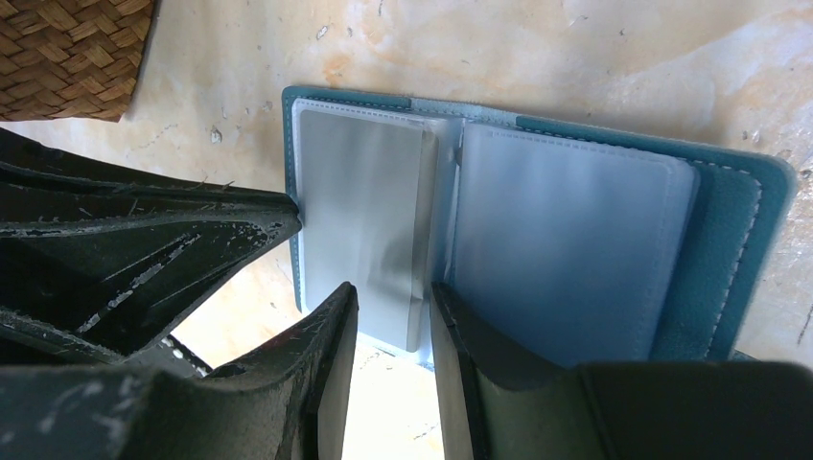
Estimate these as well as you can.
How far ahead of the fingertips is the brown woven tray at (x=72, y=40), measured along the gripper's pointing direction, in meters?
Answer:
0.101 meters
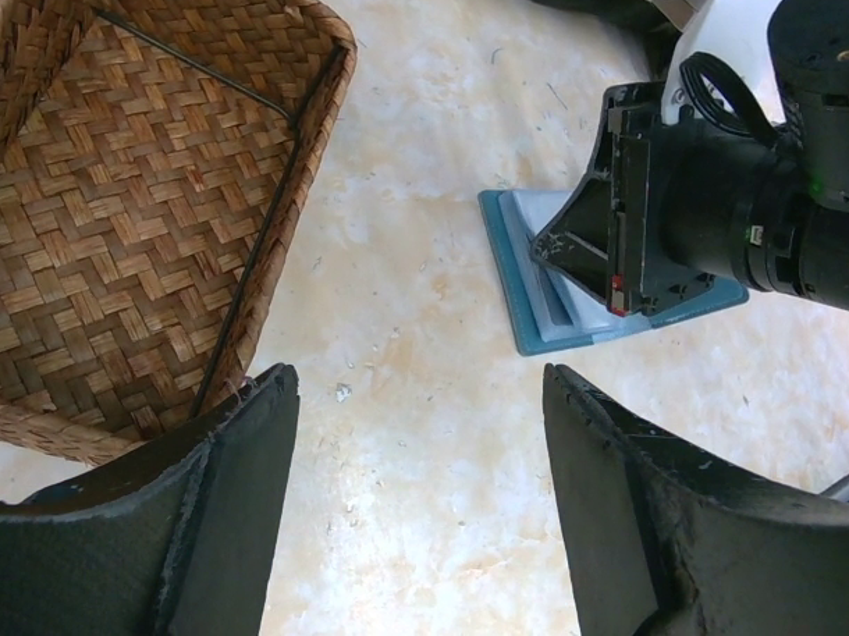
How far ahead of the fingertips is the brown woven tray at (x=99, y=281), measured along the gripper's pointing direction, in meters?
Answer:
0.084 meters
